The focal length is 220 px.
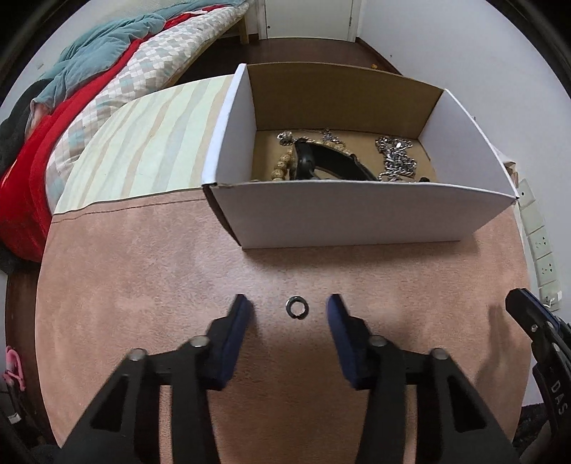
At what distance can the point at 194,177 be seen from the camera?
16.4 centimetres

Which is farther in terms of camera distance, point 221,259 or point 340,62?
point 340,62

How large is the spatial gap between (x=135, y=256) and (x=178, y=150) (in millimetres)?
108

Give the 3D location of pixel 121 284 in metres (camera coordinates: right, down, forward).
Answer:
(-0.127, 0.033, 0.130)

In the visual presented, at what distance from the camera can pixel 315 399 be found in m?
0.104

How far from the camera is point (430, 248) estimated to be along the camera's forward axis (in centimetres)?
13.9

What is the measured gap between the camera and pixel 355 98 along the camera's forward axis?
0.484 feet

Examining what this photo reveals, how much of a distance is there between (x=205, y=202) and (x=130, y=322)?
0.352 feet

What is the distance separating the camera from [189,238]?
144mm

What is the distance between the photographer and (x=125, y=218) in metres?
0.152

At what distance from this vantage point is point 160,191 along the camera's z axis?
161 mm

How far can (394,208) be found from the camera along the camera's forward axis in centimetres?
9.3

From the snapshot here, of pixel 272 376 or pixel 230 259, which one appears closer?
pixel 272 376

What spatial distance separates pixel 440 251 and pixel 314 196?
122 mm

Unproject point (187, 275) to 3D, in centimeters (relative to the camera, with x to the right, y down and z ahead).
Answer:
(-6.7, 2.2, 13.4)

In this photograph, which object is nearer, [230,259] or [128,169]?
[230,259]

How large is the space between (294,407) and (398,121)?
0.792 feet
